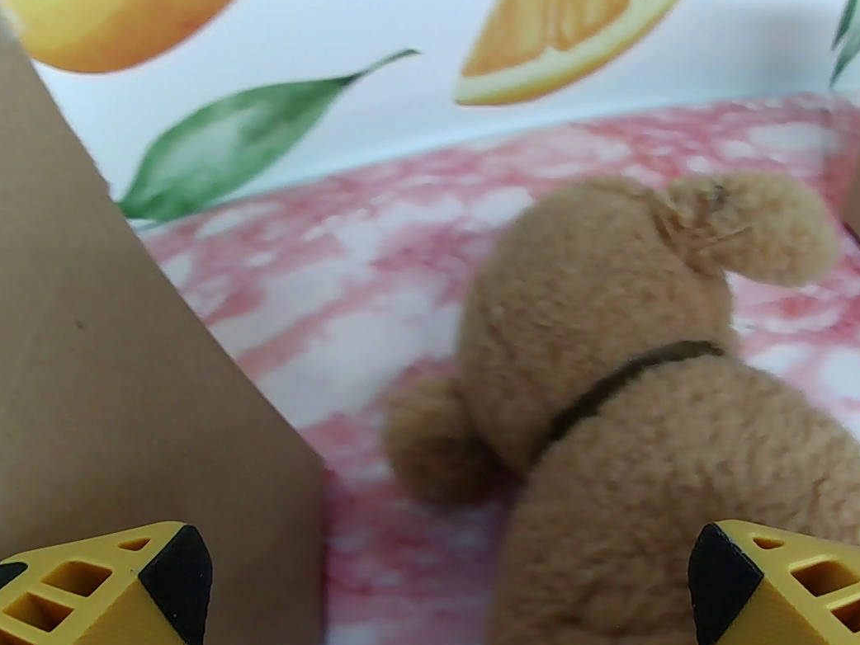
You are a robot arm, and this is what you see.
- Suppose you drive the end effector forward by 10 cm. Would you still come up short of the brown teddy near (602, 382)? (yes/no)
- No
- The brown teddy near (602, 382) sits on which side of the fingers, left or right? Tell me briefly.
- The lateral correction needed for the brown teddy near (602, 382) is to the right.
